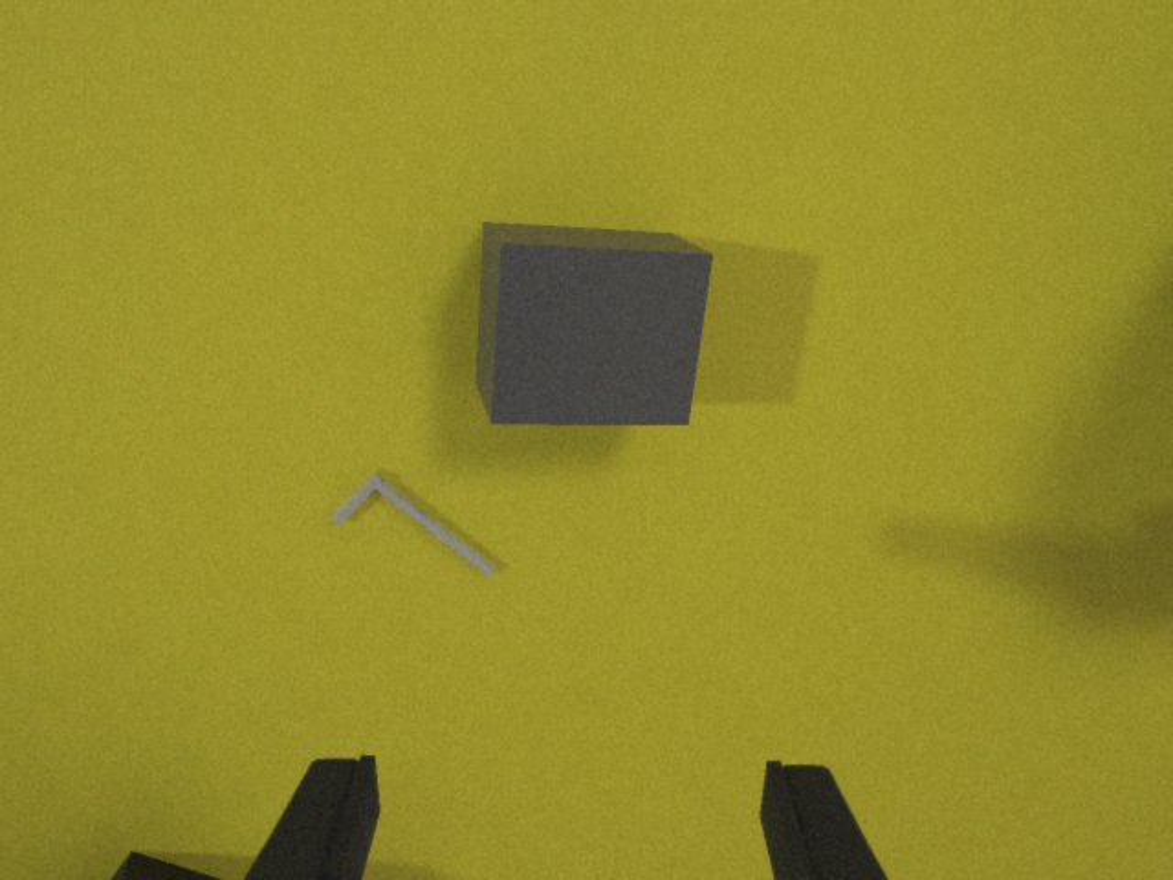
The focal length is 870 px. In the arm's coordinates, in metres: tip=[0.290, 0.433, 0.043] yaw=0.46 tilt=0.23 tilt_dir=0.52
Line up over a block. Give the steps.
Block: at (589, 325)
Where the gripper would land: (476, 467)
Offset right in the picture ≈ 0.018 m
Offset up in the picture ≈ 0.037 m
Picture right, in the arm's axes = (cos(yaw), sin(yaw)) = (cos(0.46), sin(0.46)) = (0.896, 0.444)
Picture up, in the arm's axes = (-sin(yaw), cos(yaw)) = (-0.444, 0.896)
Move = offset right × picture right + offset up × picture up = 0.018 × (0.896, 0.444) + 0.037 × (-0.444, 0.896) = (0.000, 0.041) m
Target = tip + move = (0.290, 0.433) + (0.000, 0.041) = (0.290, 0.474) m
Distance to move = √(0.000² + 0.041²) = 0.041 m
Lined up already (within 0.02 m)? 0.041 ≥ 0.02, so no
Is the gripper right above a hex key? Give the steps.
Hex key: at (413, 512)
Where the gripper would land: (476, 467)
Offset right in the picture ≈ -0.014 m
Offset up in the picture ≈ -0.008 m
Picture right, in the arm's axes = (cos(yaw), sin(yaw)) = (cos(0.46), sin(0.46)) = (0.896, 0.444)
Picture up, in the arm's axes = (-sin(yaw), cos(yaw)) = (-0.444, 0.896)
Move = offset right × picture right + offset up × picture up = -0.014 × (0.896, 0.444) + (-0.008) × (-0.444, 0.896) = (-0.009, -0.013) m
Target = tip + move = (0.290, 0.433) + (-0.009, -0.013) = (0.281, 0.420) m
Distance to move = √((-0.009)² + (-0.013)²) = 0.016 m
Lined up (within 0.02 m)? 0.016 < 0.02, so yes
